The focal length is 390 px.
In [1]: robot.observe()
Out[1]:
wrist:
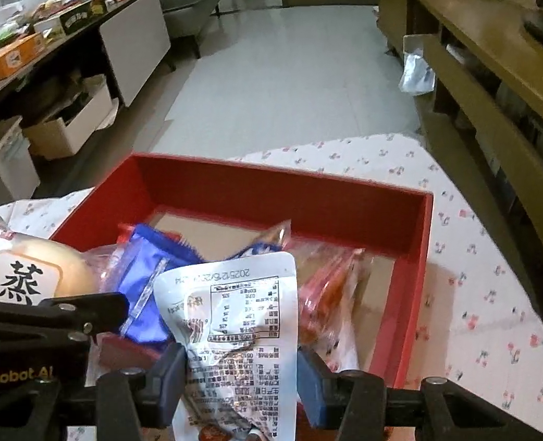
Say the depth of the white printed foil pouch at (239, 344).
13.6cm.

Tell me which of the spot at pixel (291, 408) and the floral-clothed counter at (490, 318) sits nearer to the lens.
The spot at pixel (291, 408).

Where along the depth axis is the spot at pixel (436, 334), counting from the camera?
27.2cm.

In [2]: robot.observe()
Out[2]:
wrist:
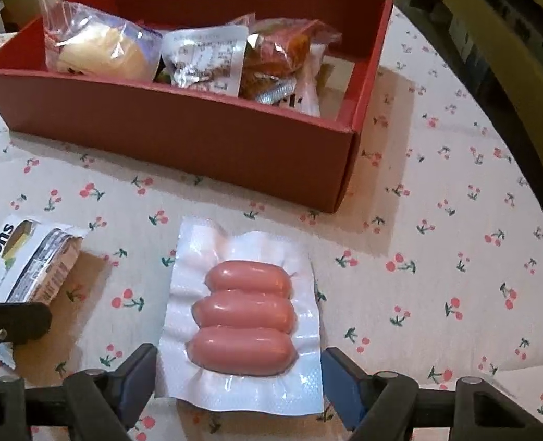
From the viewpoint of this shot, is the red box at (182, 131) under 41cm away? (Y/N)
Y.

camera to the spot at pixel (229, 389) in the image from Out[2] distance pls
13.3cm.

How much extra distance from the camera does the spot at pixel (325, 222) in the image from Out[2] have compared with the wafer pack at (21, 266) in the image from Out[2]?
6.2cm.

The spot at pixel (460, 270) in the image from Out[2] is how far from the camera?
21.7cm.

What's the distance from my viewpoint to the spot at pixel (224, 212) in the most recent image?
23.2cm.

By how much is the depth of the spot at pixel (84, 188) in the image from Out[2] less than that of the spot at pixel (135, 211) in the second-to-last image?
13.9cm.

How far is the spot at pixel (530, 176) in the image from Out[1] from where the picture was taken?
36.6cm.

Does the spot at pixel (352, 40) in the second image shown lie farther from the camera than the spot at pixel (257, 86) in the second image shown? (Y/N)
Y.

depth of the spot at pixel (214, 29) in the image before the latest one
199.3cm.

